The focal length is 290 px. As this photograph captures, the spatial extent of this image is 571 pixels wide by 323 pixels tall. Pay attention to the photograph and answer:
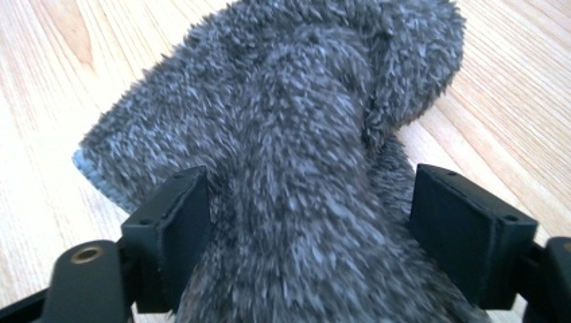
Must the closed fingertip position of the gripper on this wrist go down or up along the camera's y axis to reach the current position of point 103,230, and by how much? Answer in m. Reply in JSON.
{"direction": "down", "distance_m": 0.020}

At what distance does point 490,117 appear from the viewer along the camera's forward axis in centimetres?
13.9

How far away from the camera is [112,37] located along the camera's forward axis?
15.1 cm

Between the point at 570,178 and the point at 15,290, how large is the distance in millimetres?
227

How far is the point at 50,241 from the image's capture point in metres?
0.111

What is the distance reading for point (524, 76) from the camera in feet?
0.490

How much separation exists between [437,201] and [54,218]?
0.137 metres

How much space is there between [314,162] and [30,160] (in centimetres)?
12.6

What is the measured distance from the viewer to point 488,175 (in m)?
0.128

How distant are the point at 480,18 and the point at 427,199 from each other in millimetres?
141

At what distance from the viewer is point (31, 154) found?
125 millimetres

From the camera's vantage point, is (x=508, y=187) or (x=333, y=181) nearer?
(x=333, y=181)

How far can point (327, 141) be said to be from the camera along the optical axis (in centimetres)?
7.5

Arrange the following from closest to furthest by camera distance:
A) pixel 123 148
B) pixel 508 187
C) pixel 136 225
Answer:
pixel 136 225 < pixel 123 148 < pixel 508 187

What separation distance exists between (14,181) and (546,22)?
277 mm

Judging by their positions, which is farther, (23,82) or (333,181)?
(23,82)

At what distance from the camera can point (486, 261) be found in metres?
0.064

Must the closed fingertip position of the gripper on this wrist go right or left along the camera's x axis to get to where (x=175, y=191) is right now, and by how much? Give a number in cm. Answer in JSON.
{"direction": "left", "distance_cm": 3.6}

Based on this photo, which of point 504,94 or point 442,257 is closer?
point 442,257

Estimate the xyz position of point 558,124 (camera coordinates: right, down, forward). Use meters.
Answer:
(0.131, -0.018, 0.139)

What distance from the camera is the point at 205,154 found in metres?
0.092

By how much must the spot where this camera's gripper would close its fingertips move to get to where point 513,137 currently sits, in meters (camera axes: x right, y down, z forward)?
(0.098, -0.017, 0.023)

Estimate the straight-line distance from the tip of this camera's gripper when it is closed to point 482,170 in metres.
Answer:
0.080

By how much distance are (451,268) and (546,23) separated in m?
0.174

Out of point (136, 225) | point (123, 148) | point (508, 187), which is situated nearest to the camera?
point (136, 225)

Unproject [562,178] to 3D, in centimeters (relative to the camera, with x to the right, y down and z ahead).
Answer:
(12.2, 0.8, 12.8)

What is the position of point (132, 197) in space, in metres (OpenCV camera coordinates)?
(-0.046, 0.011, 0.088)
